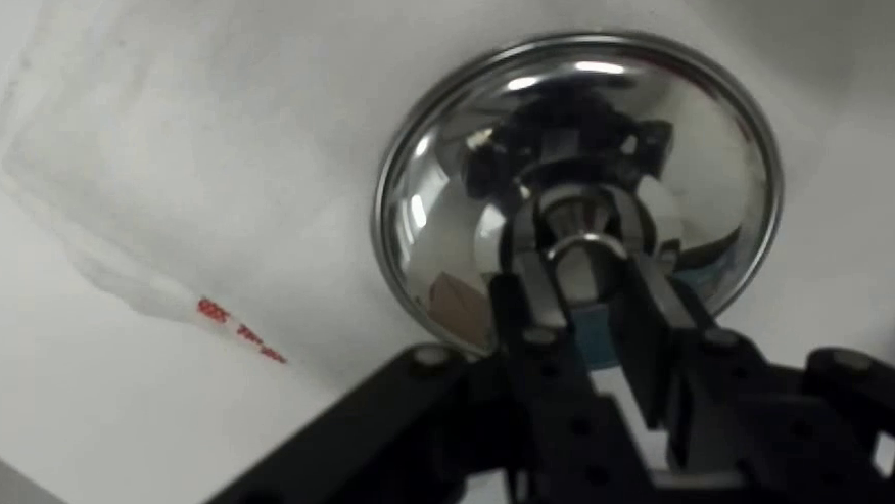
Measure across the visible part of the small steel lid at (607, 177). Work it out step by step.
True size ≈ 10.1 cm
Edge pixels: (374, 218), (775, 148)
Size in the image = sqrt((775 - 374)^2 + (218 - 148)^2) = 407 px
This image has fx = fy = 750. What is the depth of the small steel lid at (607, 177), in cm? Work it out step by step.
Depth = focal length * true size / size in the image = 750 * 10.1 / 407 = 18.6 cm
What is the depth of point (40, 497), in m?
0.55
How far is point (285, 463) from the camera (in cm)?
9.6
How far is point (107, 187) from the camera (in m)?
0.21
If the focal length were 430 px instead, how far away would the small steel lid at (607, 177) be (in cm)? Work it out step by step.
Depth = focal length * true size / size in the image = 430 * 10.1 / 407 = 10.7 cm
